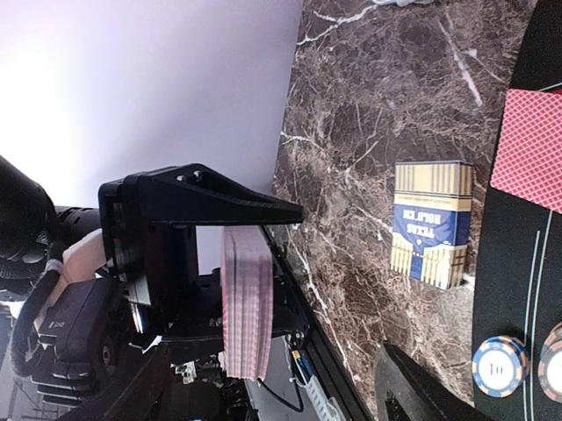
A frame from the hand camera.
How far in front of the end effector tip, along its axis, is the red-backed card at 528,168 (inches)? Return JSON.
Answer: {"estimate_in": 2.5}
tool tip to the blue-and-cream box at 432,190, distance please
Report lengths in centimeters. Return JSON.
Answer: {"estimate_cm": 16.7}
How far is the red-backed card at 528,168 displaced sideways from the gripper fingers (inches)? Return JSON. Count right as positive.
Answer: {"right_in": 5.7}
